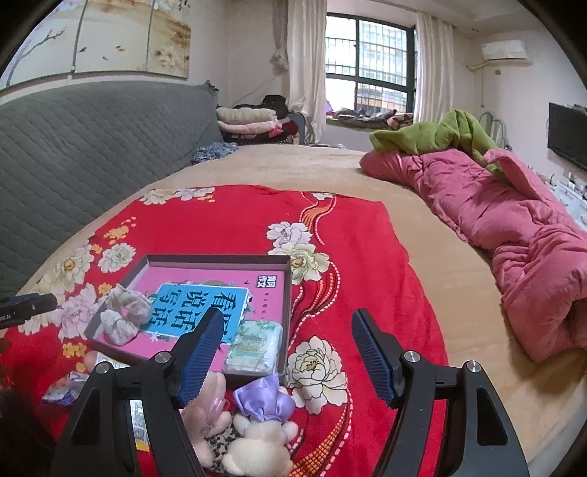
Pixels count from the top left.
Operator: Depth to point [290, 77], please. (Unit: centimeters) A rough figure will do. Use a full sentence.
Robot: The z-distance from the camera to point [290, 77] is 203cm.
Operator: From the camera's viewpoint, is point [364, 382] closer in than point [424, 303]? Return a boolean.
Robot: True
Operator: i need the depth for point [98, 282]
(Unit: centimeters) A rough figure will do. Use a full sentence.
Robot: Point [98, 282] sits 34cm from the camera.
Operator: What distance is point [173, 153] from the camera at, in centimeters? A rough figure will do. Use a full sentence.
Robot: The z-distance from the camera to point [173, 153] is 109cm.
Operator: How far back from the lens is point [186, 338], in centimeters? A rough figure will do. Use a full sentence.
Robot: The distance between the lens and point [186, 338] is 8cm.
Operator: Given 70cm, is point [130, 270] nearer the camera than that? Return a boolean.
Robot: True
